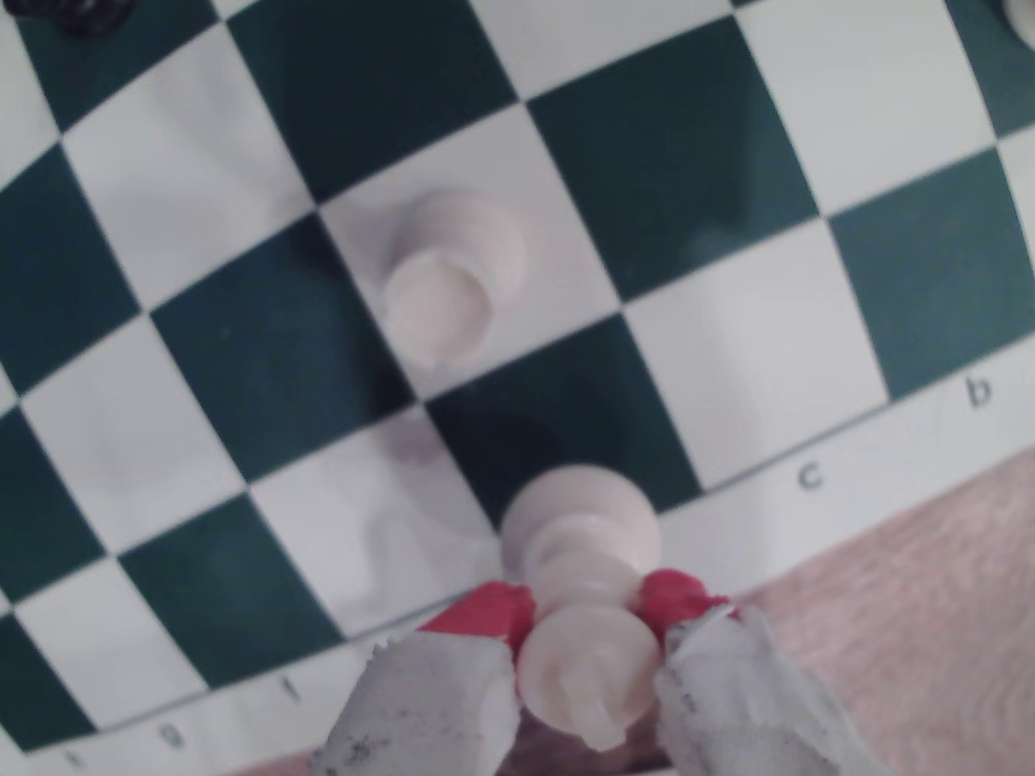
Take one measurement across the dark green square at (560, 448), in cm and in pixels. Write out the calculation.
Physical size ≈ 3.5 cm
Edges: (473, 490), (662, 401)
Apparent size = √((662 - 473)² + (490 - 401)²) = 209 px
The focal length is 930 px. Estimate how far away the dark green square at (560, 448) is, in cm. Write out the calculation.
Depth = focal length · physical size / apparent size = 930 · 3.5 / 209 = 15.6 cm
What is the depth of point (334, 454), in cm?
15.3
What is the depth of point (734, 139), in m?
0.14
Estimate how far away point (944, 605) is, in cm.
17.1
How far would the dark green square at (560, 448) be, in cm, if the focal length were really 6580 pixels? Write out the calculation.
Depth = focal length · physical size / apparent size = 6580 · 3.5 / 209 = 110.2 cm
